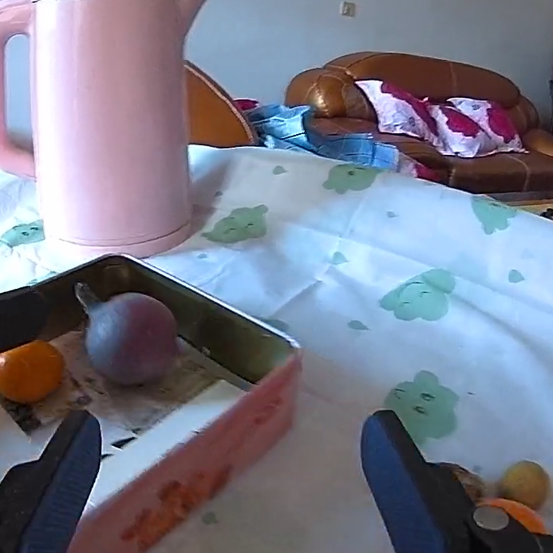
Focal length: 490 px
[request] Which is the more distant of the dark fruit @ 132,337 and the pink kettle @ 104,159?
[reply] pink kettle
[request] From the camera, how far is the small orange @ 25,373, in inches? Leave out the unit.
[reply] 9.2
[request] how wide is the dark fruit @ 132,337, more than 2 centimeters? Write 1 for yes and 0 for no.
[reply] 1
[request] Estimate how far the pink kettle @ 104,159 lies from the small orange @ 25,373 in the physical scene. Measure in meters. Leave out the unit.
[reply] 0.194
